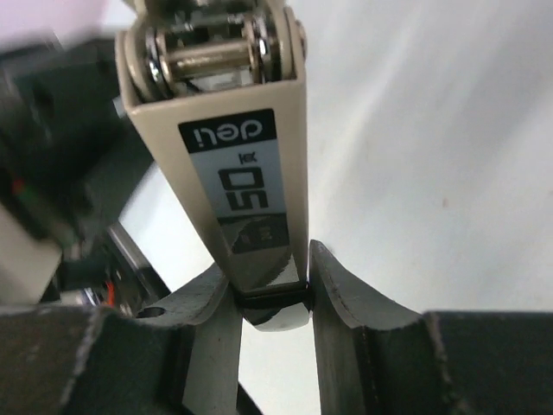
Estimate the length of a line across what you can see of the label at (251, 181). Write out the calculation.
Actual size ≈ 1.7 cm
Opposite edges: (205, 189), (281, 176)
Size in pixels = √((281 - 205)² + (189 - 176)²) = 77 px
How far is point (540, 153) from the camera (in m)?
0.192
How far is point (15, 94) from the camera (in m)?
0.108
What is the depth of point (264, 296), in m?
0.128
